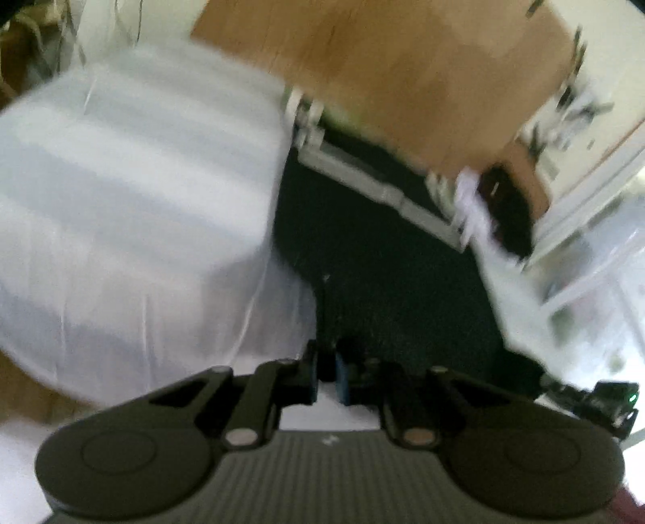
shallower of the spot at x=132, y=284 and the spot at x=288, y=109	the spot at x=132, y=284
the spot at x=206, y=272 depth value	7.8 in
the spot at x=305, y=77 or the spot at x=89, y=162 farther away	the spot at x=305, y=77
